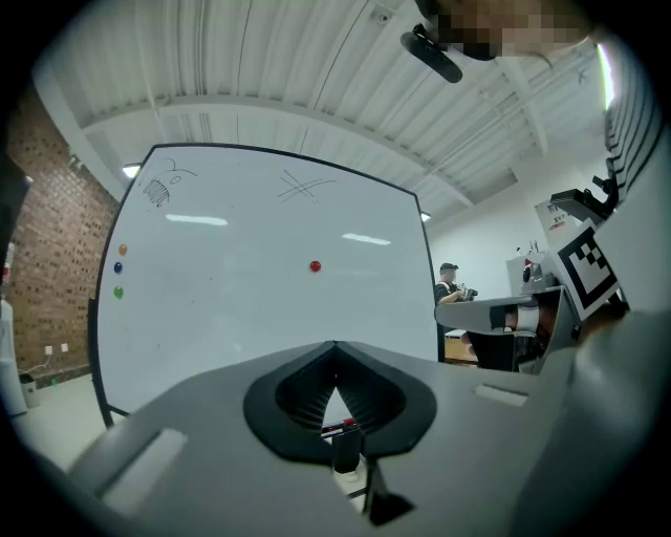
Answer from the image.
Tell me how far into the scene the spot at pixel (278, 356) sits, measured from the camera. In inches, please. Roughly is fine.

Maybe 3 inches.

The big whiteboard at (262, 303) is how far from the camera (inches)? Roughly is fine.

Depth: 15 inches.

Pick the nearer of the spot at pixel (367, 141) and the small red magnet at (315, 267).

The small red magnet at (315, 267) is closer to the camera.

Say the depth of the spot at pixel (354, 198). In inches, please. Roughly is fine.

Estimated at 23 inches.

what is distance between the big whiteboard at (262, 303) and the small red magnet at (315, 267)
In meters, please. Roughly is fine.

Just about 0.17 meters.

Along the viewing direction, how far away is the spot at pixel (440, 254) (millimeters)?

3225 millimeters.

